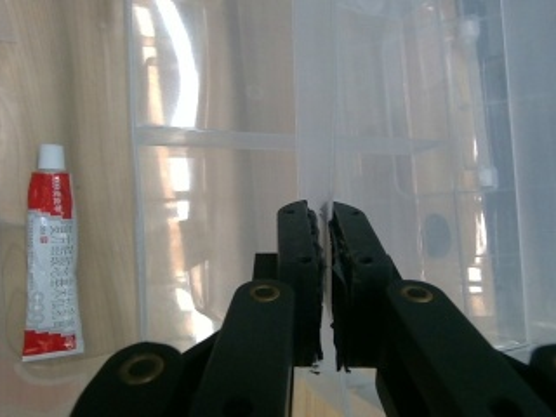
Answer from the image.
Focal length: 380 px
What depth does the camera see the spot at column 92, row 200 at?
Around 26.3 centimeters.
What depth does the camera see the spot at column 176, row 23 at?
Around 29.7 centimeters.
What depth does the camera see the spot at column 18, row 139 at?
Around 24.6 centimeters.
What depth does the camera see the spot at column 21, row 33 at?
Around 25.1 centimeters.
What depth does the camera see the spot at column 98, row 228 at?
Around 26.3 centimeters.
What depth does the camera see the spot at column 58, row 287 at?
Around 23.9 centimeters.
